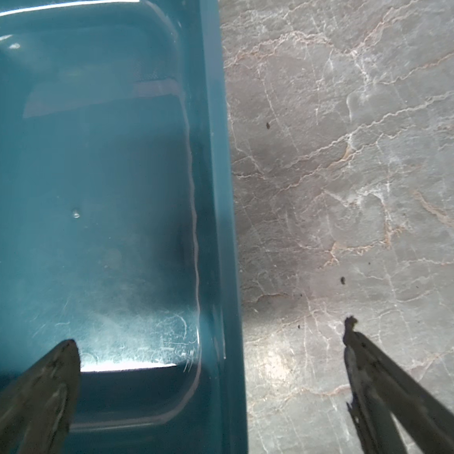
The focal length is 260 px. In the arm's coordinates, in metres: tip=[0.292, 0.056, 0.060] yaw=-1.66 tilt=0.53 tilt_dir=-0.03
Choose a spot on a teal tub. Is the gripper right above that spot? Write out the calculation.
Teal tub: at (66, 168)
Going straight down, the gripper lands at: (213, 320)
Error right in the picture ~ -0.083 m
Error up in the picture ~ 0.077 m
Picture right, in the arm's axes = (cos(yaw), sin(yaw)) = (cos(-1.66), sin(-1.66)) = (-0.089, -0.996)
Picture up, in the arm's axes = (-sin(yaw), cos(yaw)) = (0.996, -0.089)
Move = error right * picture right + error up * picture up = -0.083 * (-0.089, -0.996) + 0.077 * (0.996, -0.089) = (0.084, 0.076) m
Goal = tip + move = (0.292, 0.056) + (0.084, 0.076) = (0.376, 0.132) m
Length of the move = sqrt(0.084**2 + 0.076**2) = 0.113 m
Lined up (within 0.02 m)? 0.113 >= 0.02, so no
